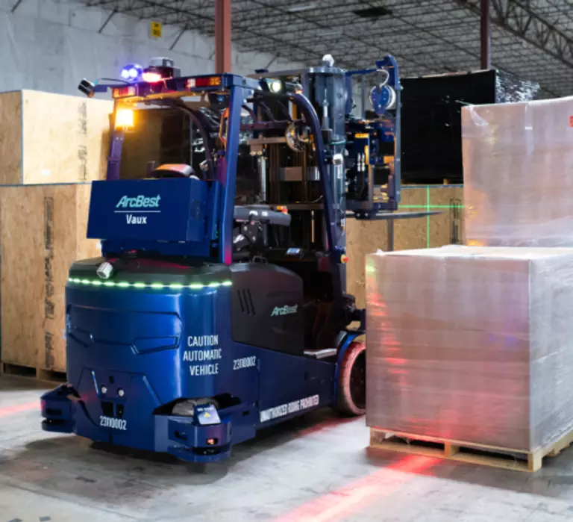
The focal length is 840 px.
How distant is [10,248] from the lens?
855 cm

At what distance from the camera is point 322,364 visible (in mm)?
6133

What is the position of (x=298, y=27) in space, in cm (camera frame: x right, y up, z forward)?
(34, 677, 2422)

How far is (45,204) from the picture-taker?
8180 mm

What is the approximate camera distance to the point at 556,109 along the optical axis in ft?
19.8

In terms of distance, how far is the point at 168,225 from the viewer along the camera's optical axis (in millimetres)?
5117

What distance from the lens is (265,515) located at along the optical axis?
445 cm

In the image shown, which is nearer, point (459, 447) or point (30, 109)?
point (459, 447)

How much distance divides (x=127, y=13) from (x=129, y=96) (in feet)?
52.1

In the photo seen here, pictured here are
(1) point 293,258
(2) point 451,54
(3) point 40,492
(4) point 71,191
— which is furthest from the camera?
(2) point 451,54

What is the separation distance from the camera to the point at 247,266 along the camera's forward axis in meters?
5.38

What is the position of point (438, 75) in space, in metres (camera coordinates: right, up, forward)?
(1.65, 2.01, 9.09)

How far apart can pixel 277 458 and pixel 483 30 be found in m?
15.0

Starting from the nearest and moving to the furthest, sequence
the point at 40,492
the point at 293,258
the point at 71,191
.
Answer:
1. the point at 40,492
2. the point at 293,258
3. the point at 71,191

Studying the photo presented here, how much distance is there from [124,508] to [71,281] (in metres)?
1.68

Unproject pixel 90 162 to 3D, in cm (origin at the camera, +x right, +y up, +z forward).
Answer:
(-220, 111, 938)

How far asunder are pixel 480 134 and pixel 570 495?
9.31ft

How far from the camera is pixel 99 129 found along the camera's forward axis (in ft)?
31.0

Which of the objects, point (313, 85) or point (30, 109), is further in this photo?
point (30, 109)

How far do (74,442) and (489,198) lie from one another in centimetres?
357

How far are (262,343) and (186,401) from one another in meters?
0.69

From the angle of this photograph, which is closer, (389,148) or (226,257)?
(226,257)

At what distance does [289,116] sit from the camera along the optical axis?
636 centimetres
